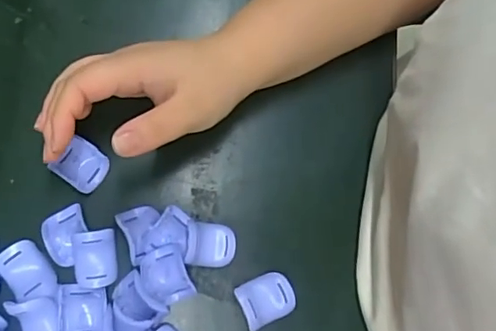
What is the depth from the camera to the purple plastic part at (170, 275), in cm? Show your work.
Opposite edges: (149, 251), (177, 303)
Real size parallel to the image plane ≈ 4.0 cm
Apparent size = sqrt((177 - 149)^2 + (303 - 251)^2) = 59 px
Focal length ≈ 530 px
Distance = focal length * real size / apparent size = 530 * 4.0 / 59 = 35.9 cm
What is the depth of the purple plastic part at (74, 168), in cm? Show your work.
Opposite edges: (64, 153), (103, 181)
Real size parallel to the image plane ≈ 3.4 cm
Apparent size = sqrt((103 - 64)^2 + (181 - 153)^2) = 48 px
Distance = focal length * real size / apparent size = 530 * 3.4 / 48 = 37.5 cm
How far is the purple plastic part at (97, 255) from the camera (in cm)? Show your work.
Opposite edges: (95, 230), (95, 289)
Real size parallel to the image plane ≈ 3.9 cm
Apparent size = 289 - 230 = 59 px
Distance = focal length * real size / apparent size = 530 * 3.9 / 59 = 35.0 cm
